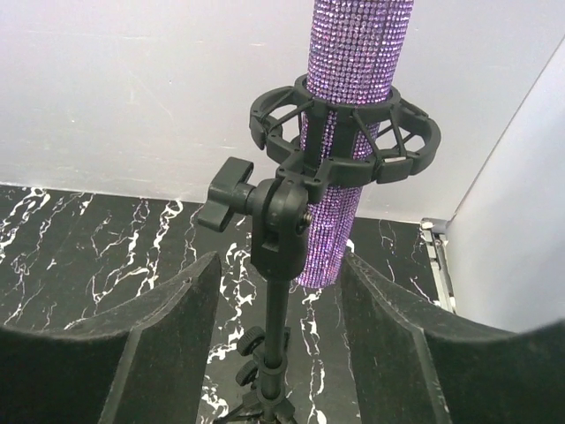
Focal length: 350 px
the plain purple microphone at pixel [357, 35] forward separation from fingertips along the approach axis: 60 millimeters
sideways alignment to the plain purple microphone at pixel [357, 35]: Right by 31 millimeters
